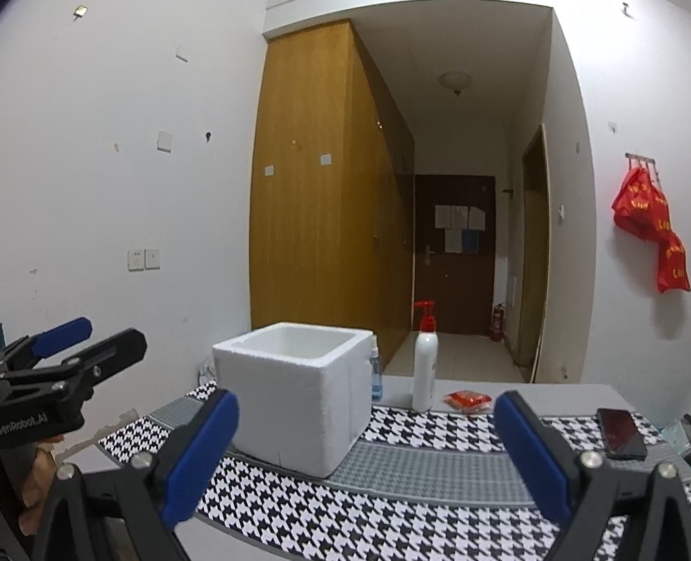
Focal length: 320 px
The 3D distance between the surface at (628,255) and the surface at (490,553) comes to 1496 millimetres.
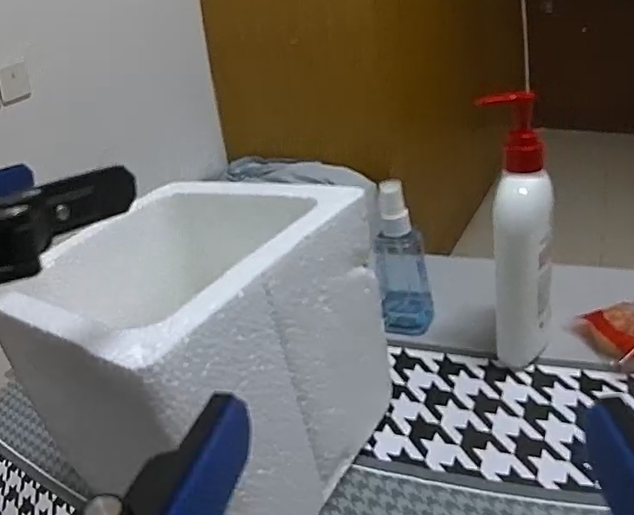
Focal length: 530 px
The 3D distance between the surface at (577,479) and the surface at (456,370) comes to 135 millimetres.
